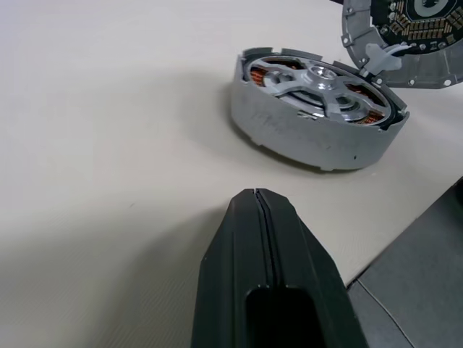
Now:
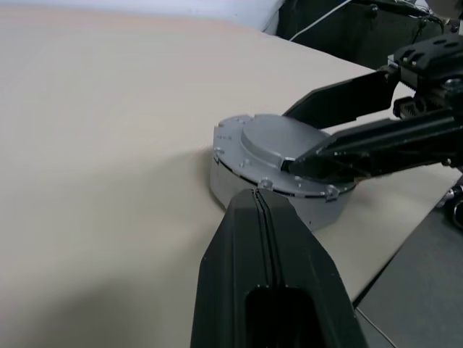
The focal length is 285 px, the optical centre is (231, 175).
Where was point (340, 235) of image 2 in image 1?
[384, 173]
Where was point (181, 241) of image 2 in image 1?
[211, 161]
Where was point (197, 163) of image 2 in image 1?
[223, 91]
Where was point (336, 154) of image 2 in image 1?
moved
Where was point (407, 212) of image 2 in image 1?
[453, 160]
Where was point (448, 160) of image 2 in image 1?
out of view
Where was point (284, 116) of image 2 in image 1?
moved
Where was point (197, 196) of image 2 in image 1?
[226, 120]
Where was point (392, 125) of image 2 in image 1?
moved
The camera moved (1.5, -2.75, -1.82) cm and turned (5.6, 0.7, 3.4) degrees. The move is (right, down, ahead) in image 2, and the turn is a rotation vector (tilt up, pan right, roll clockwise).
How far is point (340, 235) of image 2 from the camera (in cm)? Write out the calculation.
Same point in image 1: (384, 173)
Lens distortion: small
With the camera's turn undone = (384, 173) rotated by (-5.6, -0.7, -3.4) degrees = (380, 192)
Parallax in y = 192 - 235 = -43 px
Pixels from centre = 192 - 175 = 17 px
Depth = (focal length * move down - pixels from centre * move ahead) / parallax = (285 * (-2.75) - 17 * (-1.82)) / (-43) = (-783.75 - (-30.94)) / (-43) = -752.81 / (-43) = 17.5 cm
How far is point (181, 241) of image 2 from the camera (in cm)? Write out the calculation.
Same point in image 1: (211, 161)
Lens distortion: small
With the camera's turn undone = (211, 161) rotated by (-5.6, -0.7, -3.4) degrees = (208, 190)
Parallax in y = 190 - 241 = -51 px
Pixels from centre = 190 - 175 = 15 px
Depth = (focal length * move down - pixels from centre * move ahead) / parallax = (285 * (-2.75) - 15 * (-1.82)) / (-51) = (-783.75 - (-27.3)) / (-51) = -756.45 / (-51) = 14.8 cm
